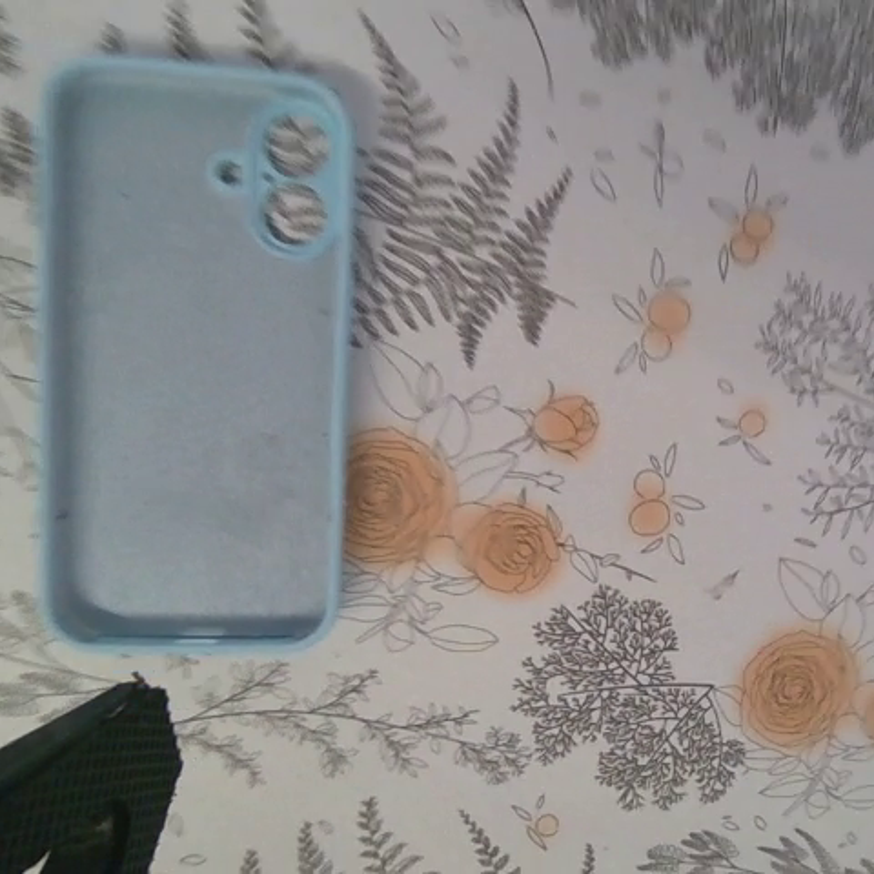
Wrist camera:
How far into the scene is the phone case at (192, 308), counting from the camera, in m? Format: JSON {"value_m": 0.21}
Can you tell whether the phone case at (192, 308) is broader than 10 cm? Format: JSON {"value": false}
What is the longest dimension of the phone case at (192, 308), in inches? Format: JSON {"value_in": 6}
